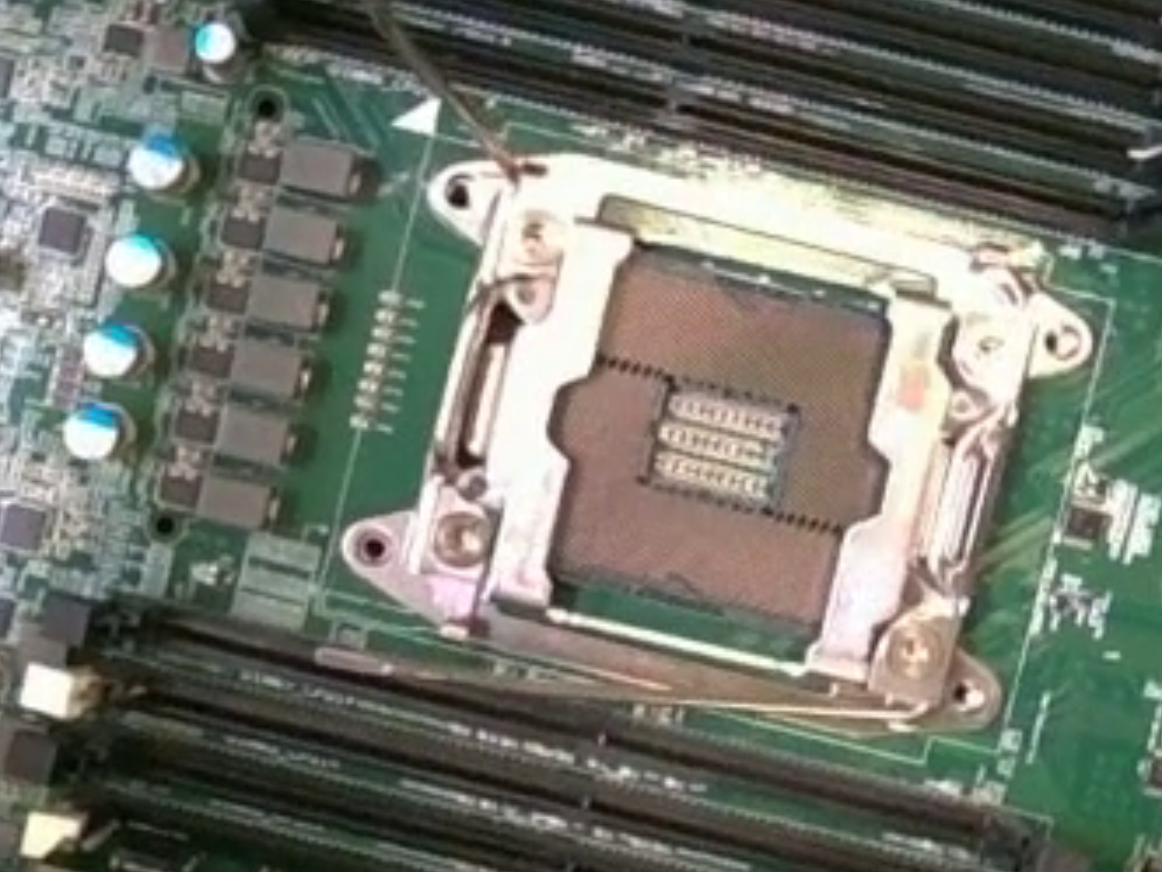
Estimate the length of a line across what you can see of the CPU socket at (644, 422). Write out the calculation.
Physical span ≈ 8.4 cm
Edge pixels: (448, 375), (989, 505)
Apparent span = sqrt((989 - 448)^2 + (505 - 375)^2) = 556 px
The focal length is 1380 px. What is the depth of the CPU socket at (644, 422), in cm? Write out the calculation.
Distance = focal length * physical span / apparent span = 1380 * 8.4 / 556 = 20.8 cm
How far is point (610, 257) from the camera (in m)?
0.206
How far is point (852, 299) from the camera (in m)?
0.210
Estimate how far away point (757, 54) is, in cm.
20.7
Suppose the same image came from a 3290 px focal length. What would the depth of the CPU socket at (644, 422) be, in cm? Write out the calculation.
Distance = focal length * physical span / apparent span = 3290 * 8.4 / 556 = 49.7 cm
